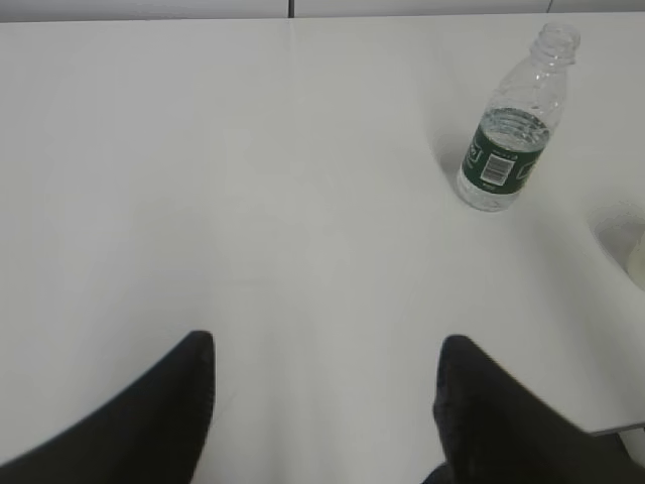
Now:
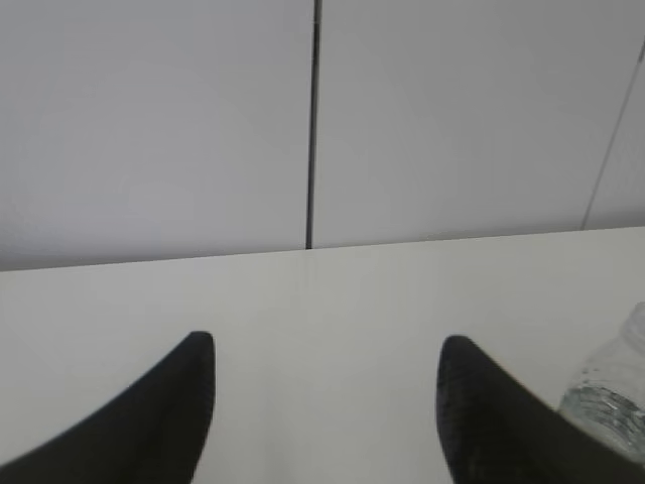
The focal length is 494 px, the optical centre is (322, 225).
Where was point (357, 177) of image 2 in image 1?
out of view
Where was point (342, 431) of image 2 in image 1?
[315, 155]
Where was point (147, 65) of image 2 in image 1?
out of view
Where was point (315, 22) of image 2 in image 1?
out of view
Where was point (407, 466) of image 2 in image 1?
[364, 178]
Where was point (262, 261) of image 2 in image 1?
[248, 27]
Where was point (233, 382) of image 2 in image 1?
[227, 120]
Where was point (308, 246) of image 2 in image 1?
[291, 14]
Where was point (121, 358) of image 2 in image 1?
[129, 97]
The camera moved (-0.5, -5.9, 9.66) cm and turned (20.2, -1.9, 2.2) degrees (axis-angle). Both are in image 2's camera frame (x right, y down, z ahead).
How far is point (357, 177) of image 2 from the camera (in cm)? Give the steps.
In image 1: out of view, so can't triangulate
Depth by eye ~ 60.6 cm
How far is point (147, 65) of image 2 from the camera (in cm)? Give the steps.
In image 1: out of view, so can't triangulate
Depth by eye ~ 50.2 cm
